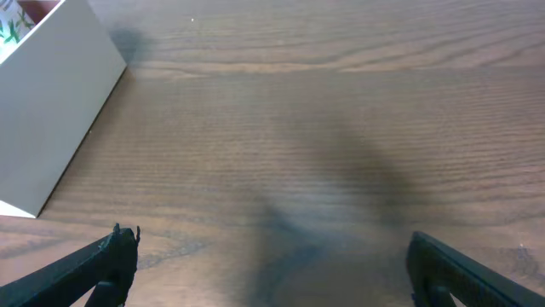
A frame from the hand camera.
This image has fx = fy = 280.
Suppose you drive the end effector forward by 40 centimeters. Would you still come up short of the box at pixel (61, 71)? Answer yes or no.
no
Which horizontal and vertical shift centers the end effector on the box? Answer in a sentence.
That's 18.3 centimeters to the left and 3.6 centimeters up.
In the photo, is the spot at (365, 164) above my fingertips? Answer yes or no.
Yes.
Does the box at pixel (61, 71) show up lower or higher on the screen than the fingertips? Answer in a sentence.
The box at pixel (61, 71) is higher in the picture.
